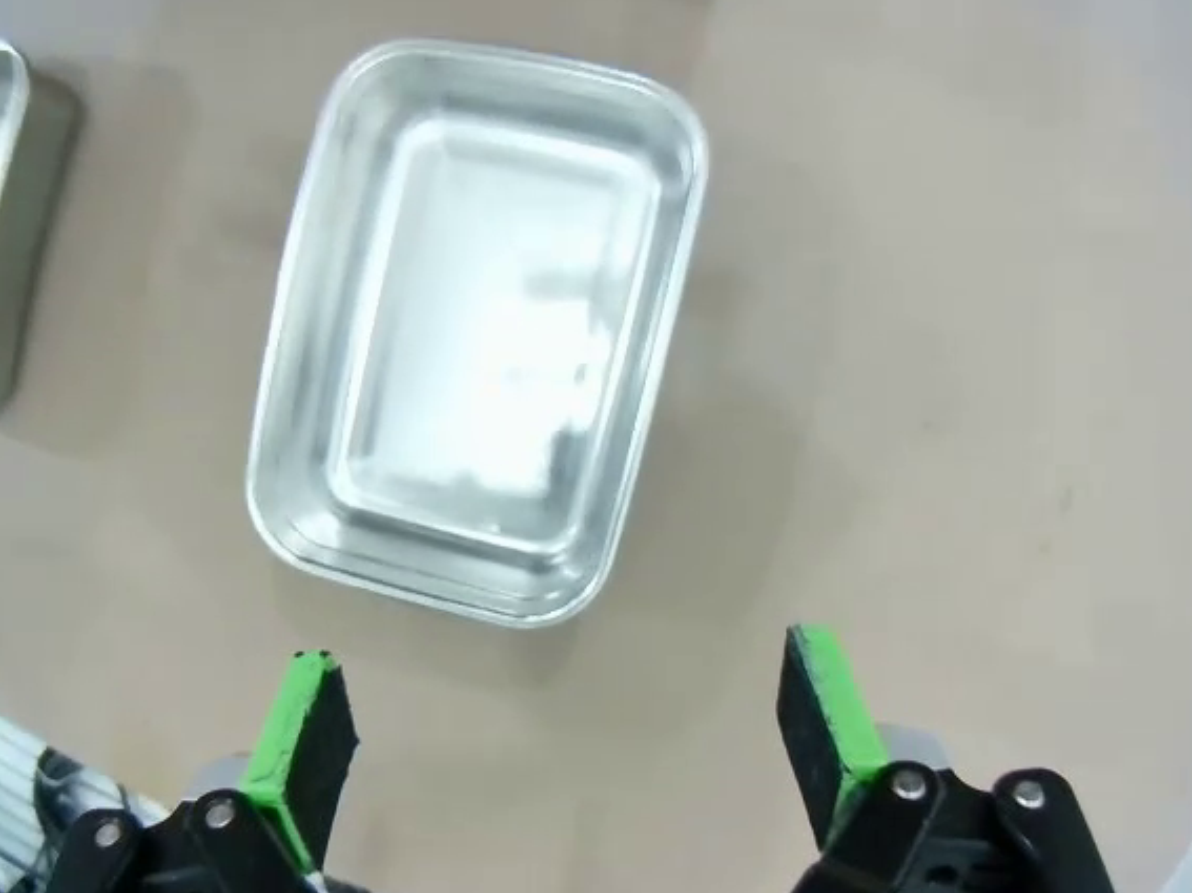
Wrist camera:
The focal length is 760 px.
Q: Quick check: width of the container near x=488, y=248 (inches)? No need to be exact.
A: The real width of the container near x=488, y=248 is roughly 5 inches.
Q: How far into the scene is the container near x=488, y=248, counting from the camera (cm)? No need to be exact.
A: The estimated depth of the container near x=488, y=248 from the camera is 28 centimetres.
